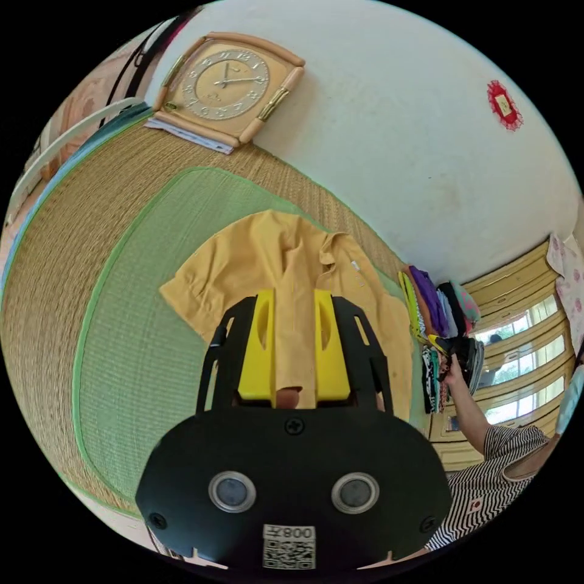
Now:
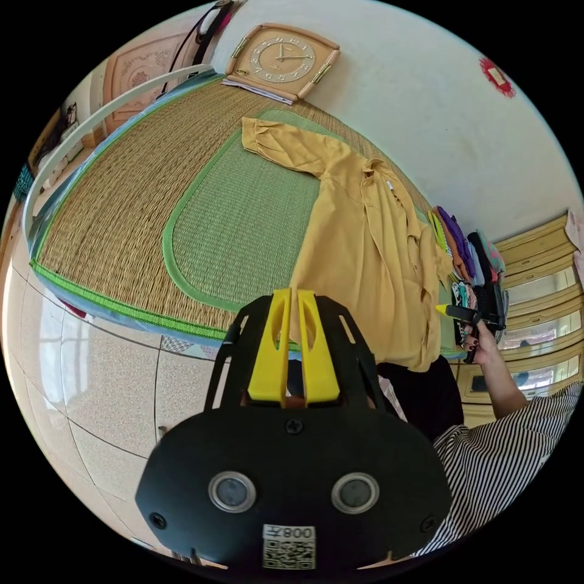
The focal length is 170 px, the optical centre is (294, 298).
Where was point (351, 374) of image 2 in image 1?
on the gripper
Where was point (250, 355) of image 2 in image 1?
on the gripper
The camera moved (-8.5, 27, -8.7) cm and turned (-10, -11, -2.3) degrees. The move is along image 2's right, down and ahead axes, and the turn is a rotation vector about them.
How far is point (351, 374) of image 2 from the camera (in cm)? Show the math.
In image 1: it moves with the camera, so can't triangulate
Estimated depth ≈ 6.8 cm
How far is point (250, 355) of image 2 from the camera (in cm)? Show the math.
In image 1: it moves with the camera, so can't triangulate
Estimated depth ≈ 7.6 cm
